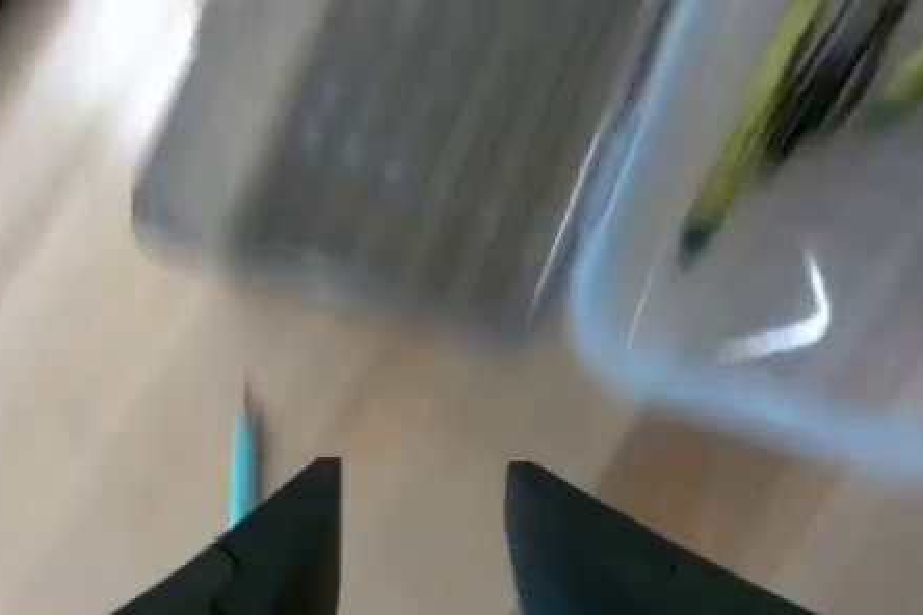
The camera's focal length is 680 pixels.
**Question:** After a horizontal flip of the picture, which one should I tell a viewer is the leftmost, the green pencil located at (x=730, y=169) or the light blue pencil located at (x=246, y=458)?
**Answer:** the green pencil

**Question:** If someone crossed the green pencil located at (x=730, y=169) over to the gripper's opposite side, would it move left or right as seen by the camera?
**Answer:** left

